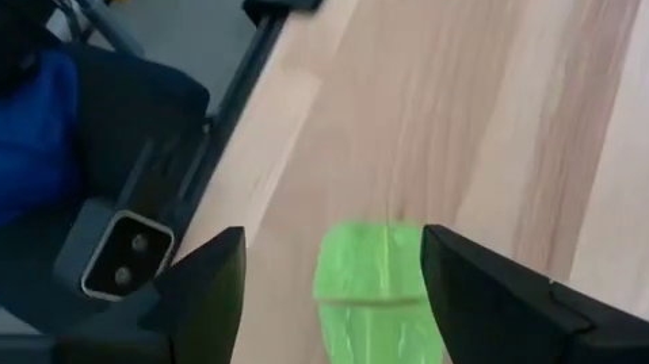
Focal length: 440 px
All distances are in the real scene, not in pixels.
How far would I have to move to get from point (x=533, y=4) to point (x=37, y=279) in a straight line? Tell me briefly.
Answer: I get 642 mm.
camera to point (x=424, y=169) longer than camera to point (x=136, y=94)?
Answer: No
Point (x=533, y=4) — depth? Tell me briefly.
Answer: It's roughly 223 mm from the lens.
